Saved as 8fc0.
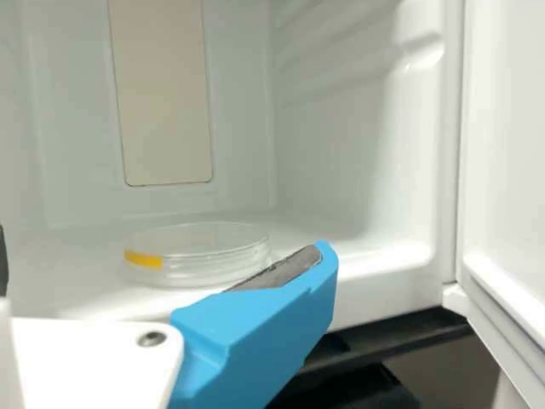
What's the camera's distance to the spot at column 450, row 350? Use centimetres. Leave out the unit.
24.3

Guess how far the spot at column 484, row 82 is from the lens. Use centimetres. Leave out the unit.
20.5

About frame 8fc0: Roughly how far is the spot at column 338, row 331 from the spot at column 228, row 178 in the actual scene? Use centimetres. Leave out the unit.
26.9

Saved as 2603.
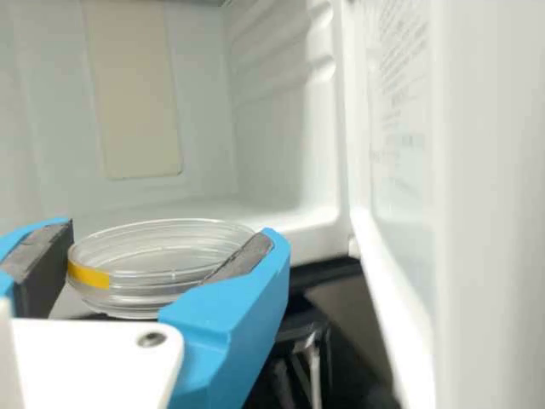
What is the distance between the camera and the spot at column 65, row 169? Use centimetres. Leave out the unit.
48.9

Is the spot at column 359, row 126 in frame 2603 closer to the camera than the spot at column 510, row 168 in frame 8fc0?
no

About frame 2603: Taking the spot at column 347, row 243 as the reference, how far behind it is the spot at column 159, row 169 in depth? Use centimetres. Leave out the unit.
19.7

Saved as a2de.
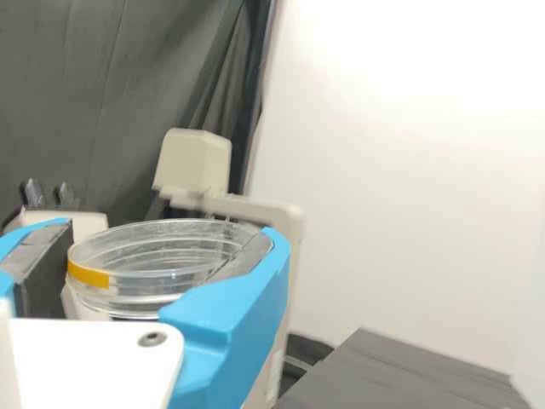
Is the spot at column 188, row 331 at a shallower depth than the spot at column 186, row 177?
yes

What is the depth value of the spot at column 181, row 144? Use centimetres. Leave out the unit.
36.1

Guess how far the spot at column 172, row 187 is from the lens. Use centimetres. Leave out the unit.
36.2

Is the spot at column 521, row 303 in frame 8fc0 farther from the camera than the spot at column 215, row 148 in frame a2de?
no

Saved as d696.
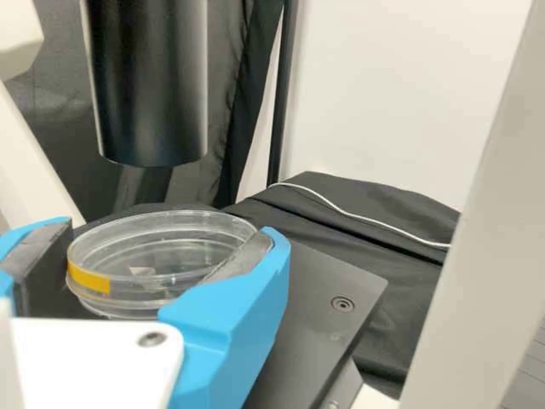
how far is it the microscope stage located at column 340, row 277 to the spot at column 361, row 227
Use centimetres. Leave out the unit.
51.6

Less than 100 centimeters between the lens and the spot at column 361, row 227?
yes

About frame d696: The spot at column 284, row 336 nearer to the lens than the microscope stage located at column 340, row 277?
yes

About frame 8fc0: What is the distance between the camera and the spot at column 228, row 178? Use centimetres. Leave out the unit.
45.1

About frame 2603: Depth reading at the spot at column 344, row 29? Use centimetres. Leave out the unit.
29.7

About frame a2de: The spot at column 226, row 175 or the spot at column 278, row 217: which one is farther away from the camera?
spot at column 226, row 175

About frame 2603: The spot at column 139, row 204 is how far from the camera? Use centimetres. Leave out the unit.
52.4

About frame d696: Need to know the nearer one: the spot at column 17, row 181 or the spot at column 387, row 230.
spot at column 17, row 181

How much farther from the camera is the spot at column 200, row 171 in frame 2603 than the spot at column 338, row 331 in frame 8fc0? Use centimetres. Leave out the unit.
32.2

